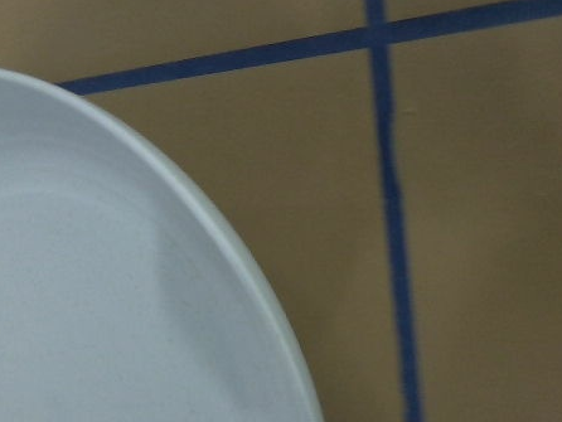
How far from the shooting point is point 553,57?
0.24m

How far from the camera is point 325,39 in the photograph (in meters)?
0.28

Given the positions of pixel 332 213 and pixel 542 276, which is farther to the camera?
pixel 332 213

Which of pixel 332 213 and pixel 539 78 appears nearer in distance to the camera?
pixel 539 78

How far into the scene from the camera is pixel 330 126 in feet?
0.94

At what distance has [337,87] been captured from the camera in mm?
284

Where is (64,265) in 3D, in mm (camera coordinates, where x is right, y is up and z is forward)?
(-70, -18, 189)

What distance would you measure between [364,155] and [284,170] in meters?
0.04

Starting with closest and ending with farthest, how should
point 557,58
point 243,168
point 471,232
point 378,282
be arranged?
1. point 557,58
2. point 471,232
3. point 378,282
4. point 243,168

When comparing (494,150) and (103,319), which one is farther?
(494,150)

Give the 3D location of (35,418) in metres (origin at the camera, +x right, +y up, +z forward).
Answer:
(-0.087, -0.074, 0.207)

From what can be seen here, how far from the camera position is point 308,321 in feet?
1.00

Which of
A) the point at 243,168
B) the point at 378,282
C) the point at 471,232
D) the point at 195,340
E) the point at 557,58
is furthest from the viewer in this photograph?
the point at 243,168

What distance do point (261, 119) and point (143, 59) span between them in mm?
80

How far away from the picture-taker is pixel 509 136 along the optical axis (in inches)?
10.09

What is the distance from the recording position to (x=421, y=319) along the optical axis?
28.2cm

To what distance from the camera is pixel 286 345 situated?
0.409ft

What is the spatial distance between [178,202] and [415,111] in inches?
5.82

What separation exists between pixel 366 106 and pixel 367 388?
0.14m

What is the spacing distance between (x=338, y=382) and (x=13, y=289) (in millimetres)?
171

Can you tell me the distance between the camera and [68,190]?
0.18 m

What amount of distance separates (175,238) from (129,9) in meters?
0.20

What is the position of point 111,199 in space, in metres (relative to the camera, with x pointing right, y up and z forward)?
(-0.051, 0.003, 0.176)
